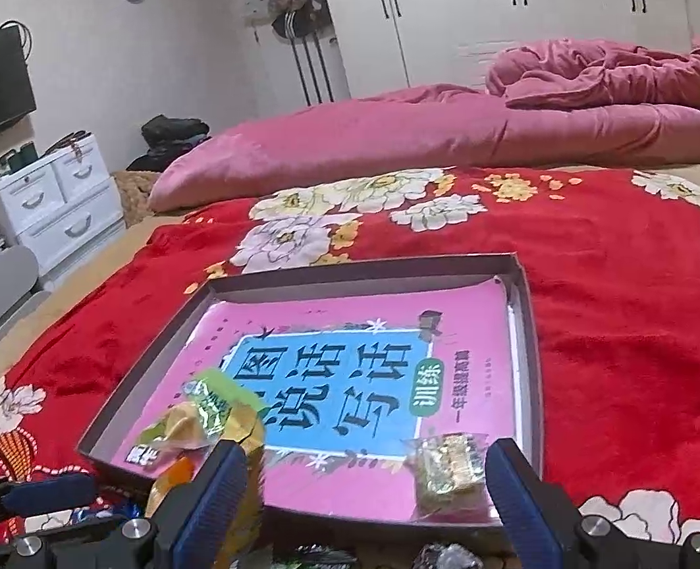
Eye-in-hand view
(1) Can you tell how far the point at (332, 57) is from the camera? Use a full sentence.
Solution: From where the picture was taken, the point at (332, 57) is about 2.99 m away.
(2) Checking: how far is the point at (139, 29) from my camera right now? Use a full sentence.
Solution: The distance between the lens and the point at (139, 29) is 1.99 m.
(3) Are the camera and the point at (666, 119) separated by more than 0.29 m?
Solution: yes
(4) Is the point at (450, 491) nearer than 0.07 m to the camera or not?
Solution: no
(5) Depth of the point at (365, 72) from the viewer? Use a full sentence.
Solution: As far as I can tell, the point at (365, 72) is 2.47 m from the camera.
